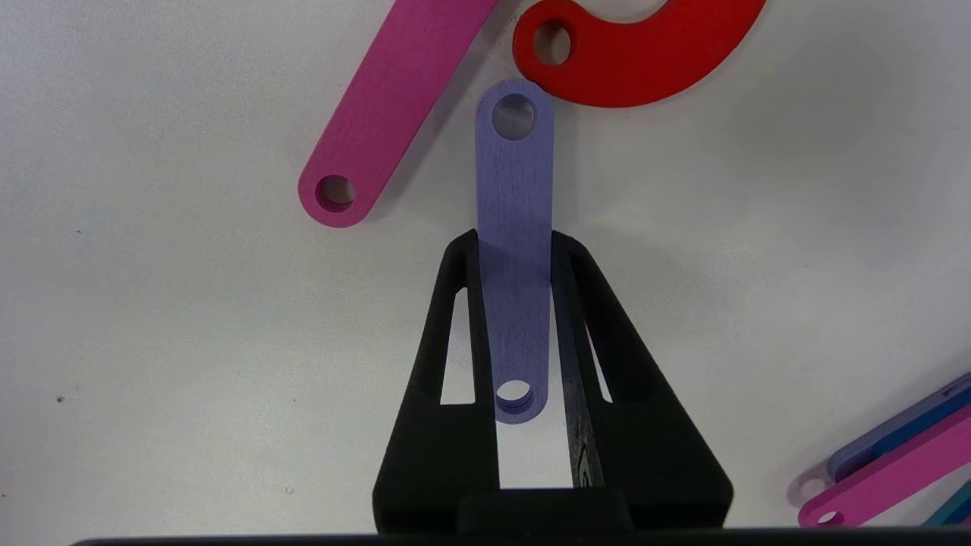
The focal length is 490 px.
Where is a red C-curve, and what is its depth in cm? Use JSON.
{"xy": [637, 53], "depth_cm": 11.3}
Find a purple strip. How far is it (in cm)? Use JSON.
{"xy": [514, 189], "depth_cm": 11.0}
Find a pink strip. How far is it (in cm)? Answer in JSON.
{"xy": [394, 105], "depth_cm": 11.2}
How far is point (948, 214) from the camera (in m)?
0.140
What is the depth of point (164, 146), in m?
0.116
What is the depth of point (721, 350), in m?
0.151
